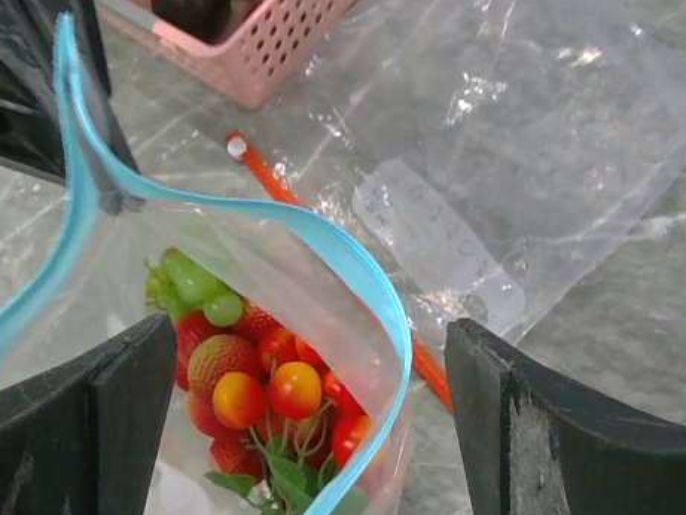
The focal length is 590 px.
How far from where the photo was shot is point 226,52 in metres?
0.40

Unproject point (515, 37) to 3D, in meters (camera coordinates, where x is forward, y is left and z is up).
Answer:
(0.453, -0.133, 0.170)

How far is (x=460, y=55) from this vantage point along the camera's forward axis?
1.497 ft

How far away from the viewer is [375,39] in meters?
0.48

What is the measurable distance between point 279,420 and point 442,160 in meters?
0.25

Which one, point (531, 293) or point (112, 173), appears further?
point (531, 293)

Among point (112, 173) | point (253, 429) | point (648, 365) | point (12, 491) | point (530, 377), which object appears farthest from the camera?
point (648, 365)

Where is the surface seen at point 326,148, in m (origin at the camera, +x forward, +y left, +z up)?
(0.447, 0.013, 0.084)

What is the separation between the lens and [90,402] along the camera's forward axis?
98mm

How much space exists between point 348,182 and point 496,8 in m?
0.19

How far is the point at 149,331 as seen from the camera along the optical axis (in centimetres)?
13.1

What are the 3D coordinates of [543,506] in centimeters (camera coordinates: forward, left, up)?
(8.3, -2.9, -3.5)

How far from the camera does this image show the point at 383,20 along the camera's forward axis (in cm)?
48.2

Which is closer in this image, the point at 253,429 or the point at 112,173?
the point at 112,173

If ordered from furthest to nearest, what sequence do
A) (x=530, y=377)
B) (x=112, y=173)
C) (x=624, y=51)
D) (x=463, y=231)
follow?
(x=624, y=51), (x=463, y=231), (x=112, y=173), (x=530, y=377)

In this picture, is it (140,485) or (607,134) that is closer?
(140,485)

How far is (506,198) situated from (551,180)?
0.108 ft

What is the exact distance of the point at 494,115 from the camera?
43.2 cm

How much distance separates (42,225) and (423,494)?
358 millimetres

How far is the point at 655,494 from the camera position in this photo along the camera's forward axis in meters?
0.06

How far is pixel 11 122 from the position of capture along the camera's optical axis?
198mm

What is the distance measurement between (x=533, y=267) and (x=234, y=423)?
0.24m

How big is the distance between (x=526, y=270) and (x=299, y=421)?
0.693 feet
